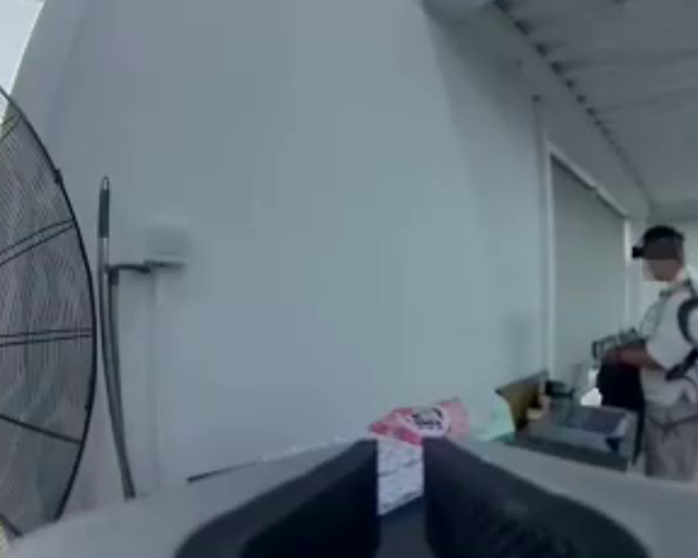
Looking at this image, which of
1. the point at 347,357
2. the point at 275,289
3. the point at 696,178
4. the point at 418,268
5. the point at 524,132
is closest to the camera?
the point at 275,289

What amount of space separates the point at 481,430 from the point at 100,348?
743mm

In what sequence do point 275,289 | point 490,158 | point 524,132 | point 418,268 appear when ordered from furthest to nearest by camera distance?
point 524,132
point 490,158
point 418,268
point 275,289

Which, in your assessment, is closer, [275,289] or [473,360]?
[275,289]

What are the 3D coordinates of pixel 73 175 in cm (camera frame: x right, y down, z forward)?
(-55.3, -19.6, 63.3)

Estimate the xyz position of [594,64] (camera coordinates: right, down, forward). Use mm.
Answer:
(1548, -1368, 1796)

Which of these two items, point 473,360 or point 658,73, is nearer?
point 473,360

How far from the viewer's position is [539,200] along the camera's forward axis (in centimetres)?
196.0

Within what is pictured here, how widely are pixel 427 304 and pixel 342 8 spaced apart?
106.8cm

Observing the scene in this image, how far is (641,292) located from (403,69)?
17.165 ft

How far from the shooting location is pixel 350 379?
3.499ft

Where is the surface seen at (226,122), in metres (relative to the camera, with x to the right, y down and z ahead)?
(-0.304, -0.377, 0.832)

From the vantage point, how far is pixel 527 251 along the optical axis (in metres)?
1.820

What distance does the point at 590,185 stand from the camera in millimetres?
2990

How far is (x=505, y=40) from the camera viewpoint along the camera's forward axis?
1.610 metres

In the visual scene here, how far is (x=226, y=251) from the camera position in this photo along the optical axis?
0.843m

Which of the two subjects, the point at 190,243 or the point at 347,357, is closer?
the point at 190,243

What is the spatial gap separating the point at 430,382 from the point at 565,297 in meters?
1.793

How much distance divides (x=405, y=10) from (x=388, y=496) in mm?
1569

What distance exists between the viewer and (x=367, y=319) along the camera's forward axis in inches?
43.77

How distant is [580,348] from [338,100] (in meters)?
2.885

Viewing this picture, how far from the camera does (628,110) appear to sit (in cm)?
221.9

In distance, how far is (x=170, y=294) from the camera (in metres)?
0.764
